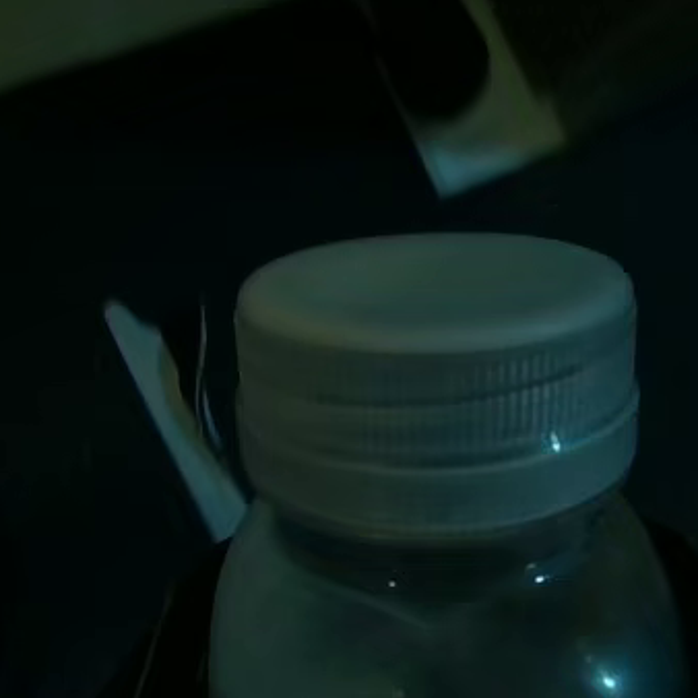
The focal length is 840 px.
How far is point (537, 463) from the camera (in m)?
0.065
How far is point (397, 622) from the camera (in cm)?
6.9
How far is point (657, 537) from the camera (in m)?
0.079
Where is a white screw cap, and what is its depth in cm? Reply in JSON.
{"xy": [432, 385], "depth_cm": 6.2}
